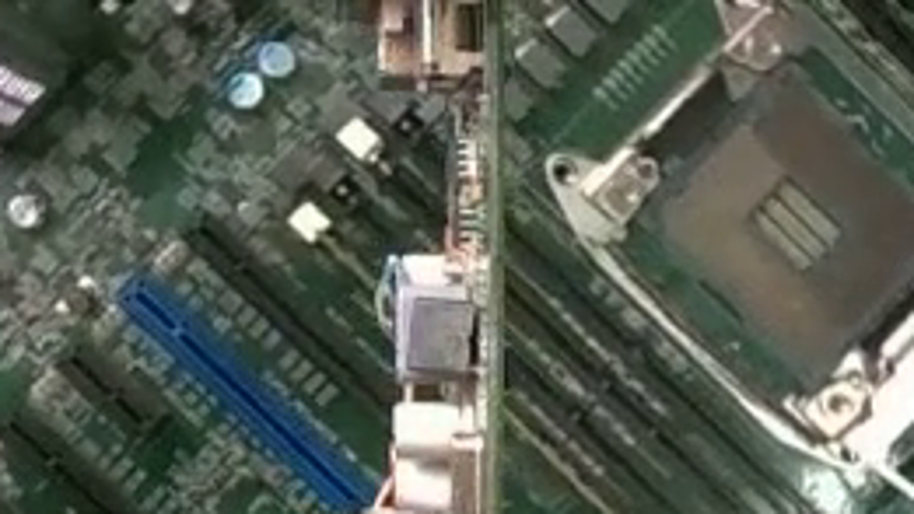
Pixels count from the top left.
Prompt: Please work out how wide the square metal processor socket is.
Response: 0.057 meters

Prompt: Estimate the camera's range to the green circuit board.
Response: 0.317 meters

